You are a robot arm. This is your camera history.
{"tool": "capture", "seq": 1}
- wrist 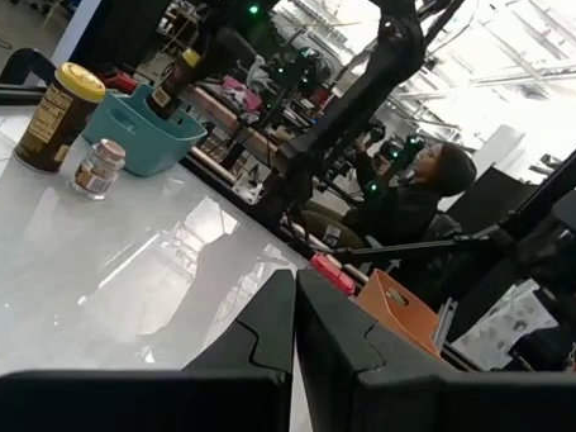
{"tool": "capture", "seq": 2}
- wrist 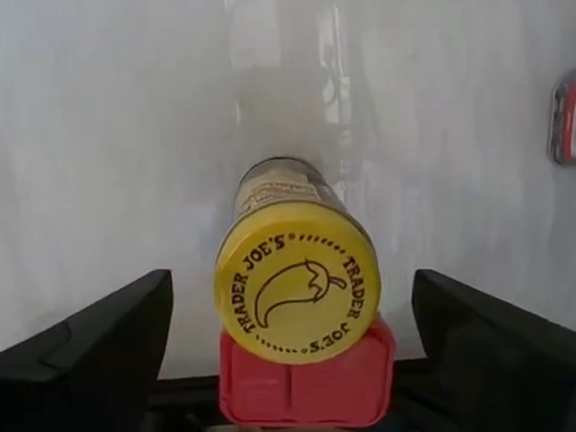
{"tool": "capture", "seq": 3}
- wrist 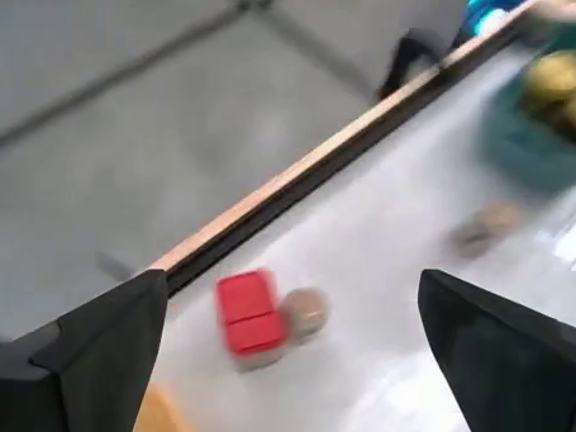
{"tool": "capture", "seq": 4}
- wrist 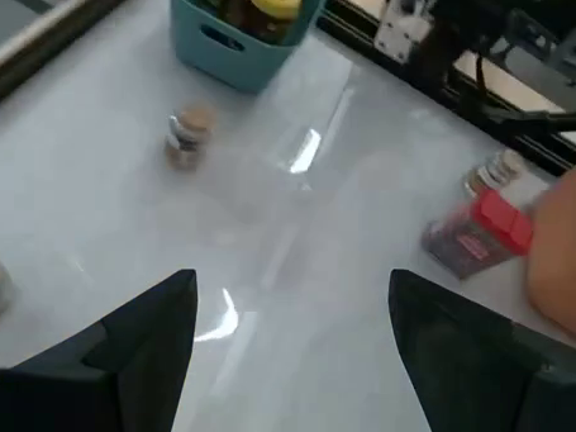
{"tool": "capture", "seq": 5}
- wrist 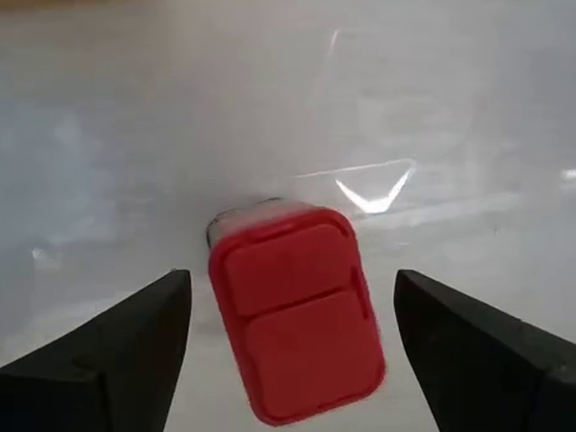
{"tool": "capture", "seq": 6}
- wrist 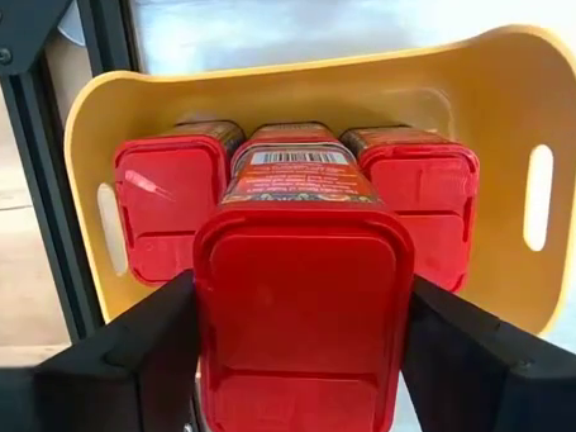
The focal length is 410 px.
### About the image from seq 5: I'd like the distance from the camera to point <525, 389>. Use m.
0.06

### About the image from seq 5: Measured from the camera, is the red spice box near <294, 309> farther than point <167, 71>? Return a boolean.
false

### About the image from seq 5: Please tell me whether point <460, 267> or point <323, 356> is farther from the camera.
point <460, 267>

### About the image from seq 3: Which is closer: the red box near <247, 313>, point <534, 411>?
point <534, 411>

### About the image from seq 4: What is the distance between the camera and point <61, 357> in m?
0.06

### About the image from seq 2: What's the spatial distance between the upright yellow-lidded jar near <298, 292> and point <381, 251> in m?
0.13

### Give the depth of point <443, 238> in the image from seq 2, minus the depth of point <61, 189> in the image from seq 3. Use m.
-1.25

